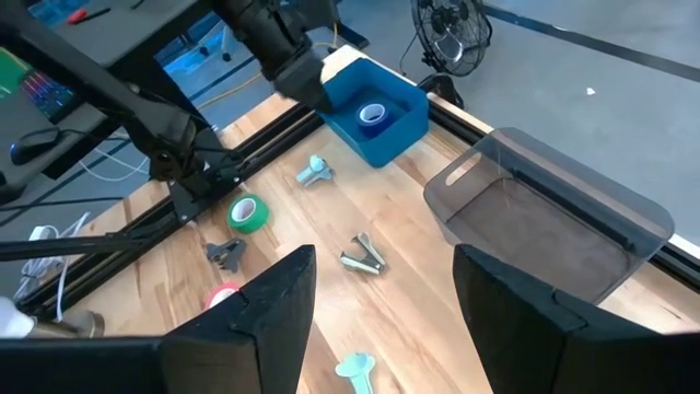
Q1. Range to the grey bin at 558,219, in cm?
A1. 41.4

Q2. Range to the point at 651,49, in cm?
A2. 159.9

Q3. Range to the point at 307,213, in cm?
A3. 54.6

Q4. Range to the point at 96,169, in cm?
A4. 261.2

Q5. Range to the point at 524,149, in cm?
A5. 41.5

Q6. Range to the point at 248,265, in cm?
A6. 52.6

